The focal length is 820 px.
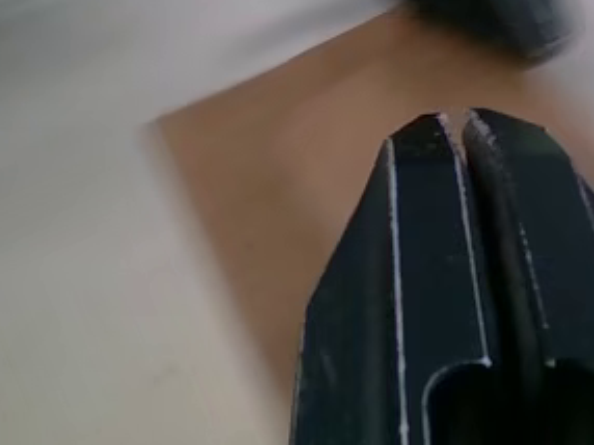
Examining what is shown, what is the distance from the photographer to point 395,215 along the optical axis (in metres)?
0.071

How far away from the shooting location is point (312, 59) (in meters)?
0.154

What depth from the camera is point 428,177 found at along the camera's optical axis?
0.247ft

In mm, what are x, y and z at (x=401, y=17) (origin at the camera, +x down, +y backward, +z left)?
(-40, -154, -20)

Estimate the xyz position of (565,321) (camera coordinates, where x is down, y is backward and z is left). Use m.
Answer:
(0.008, -0.062, -0.021)

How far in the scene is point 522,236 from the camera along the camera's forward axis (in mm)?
68

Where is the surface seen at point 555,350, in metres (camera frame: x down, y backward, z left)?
(0.009, -0.060, -0.019)

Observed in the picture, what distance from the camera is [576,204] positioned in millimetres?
70

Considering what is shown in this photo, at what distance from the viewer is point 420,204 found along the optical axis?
7.2cm

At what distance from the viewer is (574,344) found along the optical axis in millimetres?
60

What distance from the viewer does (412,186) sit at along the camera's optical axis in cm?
7.4

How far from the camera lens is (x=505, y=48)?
139 millimetres
